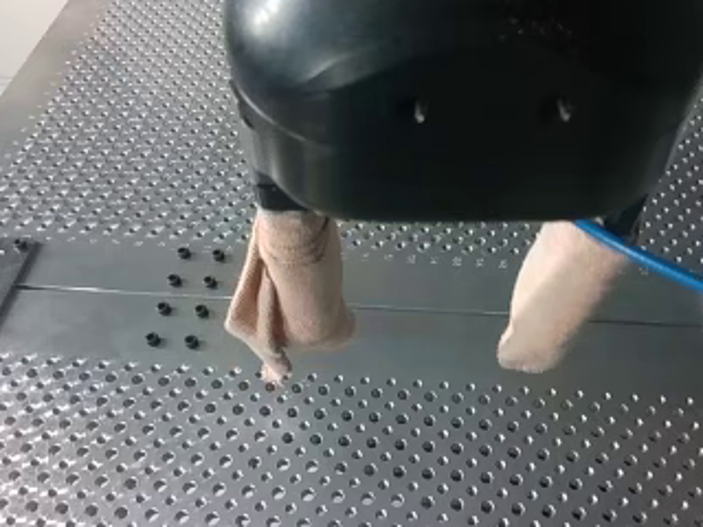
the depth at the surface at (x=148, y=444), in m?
Its depth is about 0.48 m.
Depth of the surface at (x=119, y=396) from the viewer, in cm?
About 50 cm.
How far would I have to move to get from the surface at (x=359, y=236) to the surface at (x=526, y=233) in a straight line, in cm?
It's about 15 cm.
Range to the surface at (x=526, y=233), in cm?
Approximately 59 cm.
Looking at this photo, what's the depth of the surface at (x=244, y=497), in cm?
About 45 cm.
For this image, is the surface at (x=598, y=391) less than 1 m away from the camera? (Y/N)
Y
